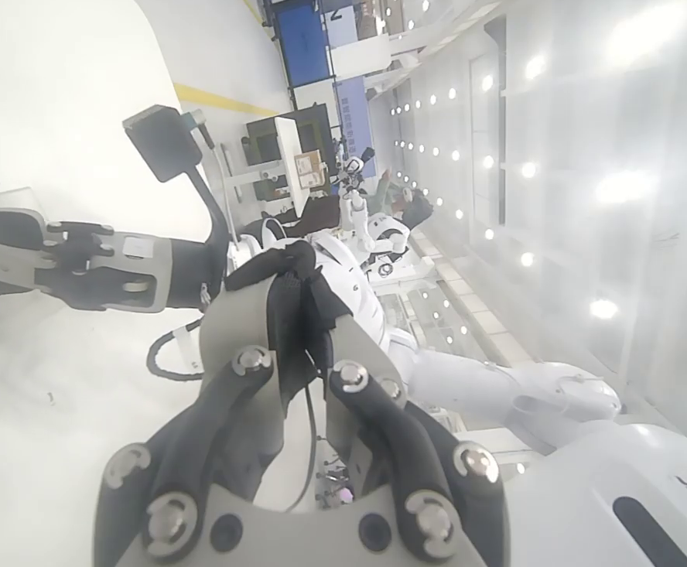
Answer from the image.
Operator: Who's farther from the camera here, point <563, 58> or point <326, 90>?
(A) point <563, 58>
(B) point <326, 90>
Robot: (B)
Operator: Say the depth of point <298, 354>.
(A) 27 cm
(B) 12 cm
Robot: (B)
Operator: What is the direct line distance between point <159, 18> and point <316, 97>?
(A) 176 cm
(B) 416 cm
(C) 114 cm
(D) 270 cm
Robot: (B)
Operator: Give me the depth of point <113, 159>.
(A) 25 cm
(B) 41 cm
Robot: (B)
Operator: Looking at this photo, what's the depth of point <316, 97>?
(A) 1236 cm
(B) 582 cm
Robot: (B)
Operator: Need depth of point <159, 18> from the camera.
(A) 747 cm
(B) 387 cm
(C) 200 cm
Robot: (C)
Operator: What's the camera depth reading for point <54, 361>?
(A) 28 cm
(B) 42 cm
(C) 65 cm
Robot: (A)
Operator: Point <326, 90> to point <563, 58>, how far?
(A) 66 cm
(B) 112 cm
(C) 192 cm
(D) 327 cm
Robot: (D)
